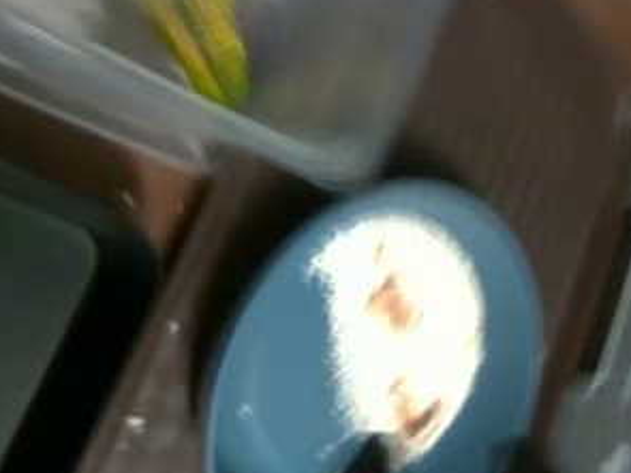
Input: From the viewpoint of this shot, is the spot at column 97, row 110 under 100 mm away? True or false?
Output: False
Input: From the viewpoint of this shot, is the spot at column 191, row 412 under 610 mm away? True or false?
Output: True
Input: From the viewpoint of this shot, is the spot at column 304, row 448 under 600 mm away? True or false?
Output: True
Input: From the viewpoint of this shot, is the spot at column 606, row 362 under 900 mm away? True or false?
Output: True
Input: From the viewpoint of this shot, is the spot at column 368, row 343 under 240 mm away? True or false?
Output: False
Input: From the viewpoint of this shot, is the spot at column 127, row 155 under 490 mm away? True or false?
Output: True
